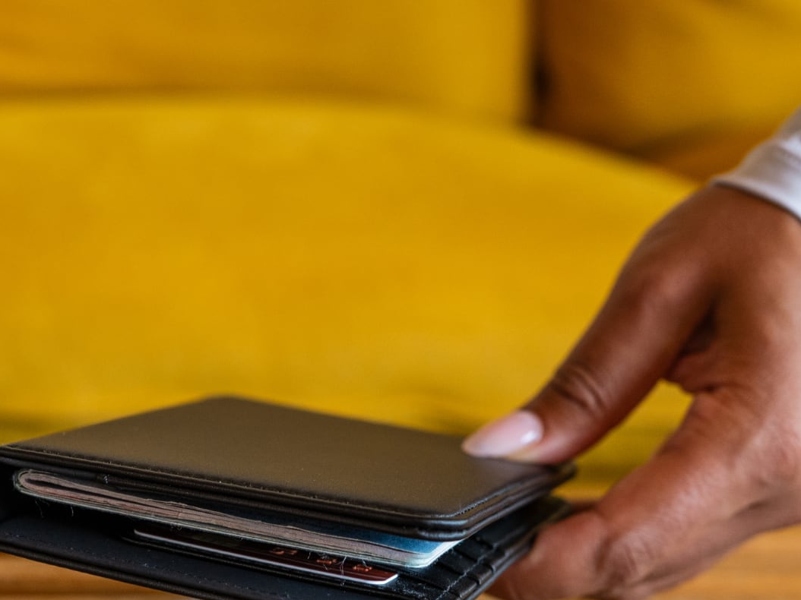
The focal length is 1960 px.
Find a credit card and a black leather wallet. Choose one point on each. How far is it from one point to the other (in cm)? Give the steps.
Credit card: at (237, 522), depth ≈ 37.1 cm
Black leather wallet: at (268, 511), depth ≈ 36.9 cm
Gap across the image ≈ 0.6 cm
Depth gap = 37.1 − 36.9 = 0.2 cm
Distance = √(gap across the image² + depth gap²) = √(0.6² + 0.2²) = 0.6 cm
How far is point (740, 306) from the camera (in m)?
0.447
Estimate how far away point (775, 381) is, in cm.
43.9
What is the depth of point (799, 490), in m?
0.447
